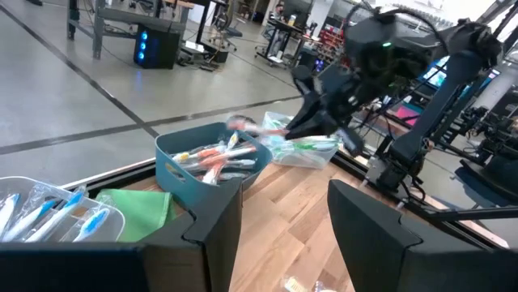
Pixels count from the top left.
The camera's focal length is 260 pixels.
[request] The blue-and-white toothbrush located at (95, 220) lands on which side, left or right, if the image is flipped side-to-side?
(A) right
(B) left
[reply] A
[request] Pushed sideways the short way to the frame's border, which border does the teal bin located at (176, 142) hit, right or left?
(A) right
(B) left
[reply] B
